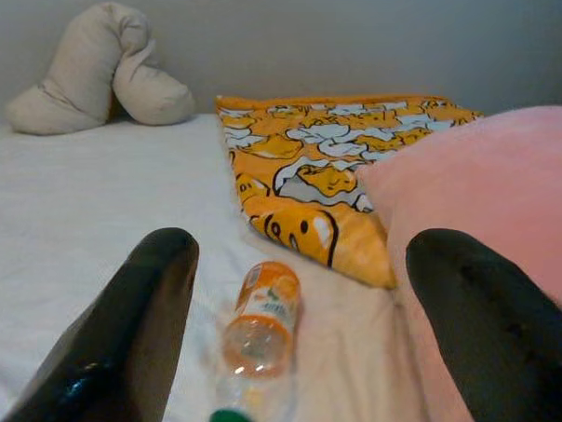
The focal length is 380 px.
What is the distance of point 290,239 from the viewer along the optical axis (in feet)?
1.459

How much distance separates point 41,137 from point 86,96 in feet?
0.496

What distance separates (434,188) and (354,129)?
65.7 cm

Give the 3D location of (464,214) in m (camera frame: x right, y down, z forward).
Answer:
(0.122, 0.003, 0.251)

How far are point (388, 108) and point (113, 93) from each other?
2.606 ft

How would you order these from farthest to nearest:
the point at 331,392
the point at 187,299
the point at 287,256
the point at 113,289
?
the point at 287,256 → the point at 331,392 → the point at 187,299 → the point at 113,289

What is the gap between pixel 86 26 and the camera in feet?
3.010

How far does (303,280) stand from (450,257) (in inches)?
12.74

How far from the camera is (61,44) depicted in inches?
36.99

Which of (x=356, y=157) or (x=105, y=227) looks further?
(x=356, y=157)

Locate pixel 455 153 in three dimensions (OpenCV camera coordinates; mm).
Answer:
(144, -47, 311)

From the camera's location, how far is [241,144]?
2.634 feet

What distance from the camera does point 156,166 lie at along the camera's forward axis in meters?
0.725

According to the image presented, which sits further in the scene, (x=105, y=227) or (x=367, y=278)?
(x=105, y=227)

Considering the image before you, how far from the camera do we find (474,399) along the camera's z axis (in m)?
0.077

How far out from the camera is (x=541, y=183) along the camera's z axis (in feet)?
0.762

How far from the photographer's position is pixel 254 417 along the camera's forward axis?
0.839 ft

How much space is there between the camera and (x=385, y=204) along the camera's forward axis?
1.184 feet

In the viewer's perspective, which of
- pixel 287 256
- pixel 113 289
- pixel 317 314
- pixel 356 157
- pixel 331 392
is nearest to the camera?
pixel 113 289

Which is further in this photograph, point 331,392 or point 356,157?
point 356,157

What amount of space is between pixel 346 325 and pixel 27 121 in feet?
3.106

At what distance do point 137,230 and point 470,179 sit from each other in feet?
1.332

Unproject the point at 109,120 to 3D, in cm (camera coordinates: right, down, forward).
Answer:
(-48.1, -25.3, 104.1)
